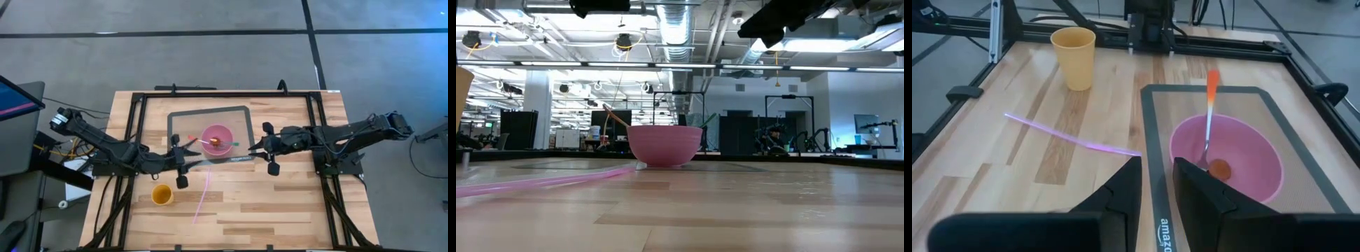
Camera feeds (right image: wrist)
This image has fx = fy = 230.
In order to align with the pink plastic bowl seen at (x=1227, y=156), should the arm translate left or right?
right
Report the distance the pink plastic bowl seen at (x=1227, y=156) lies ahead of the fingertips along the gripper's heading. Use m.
0.231
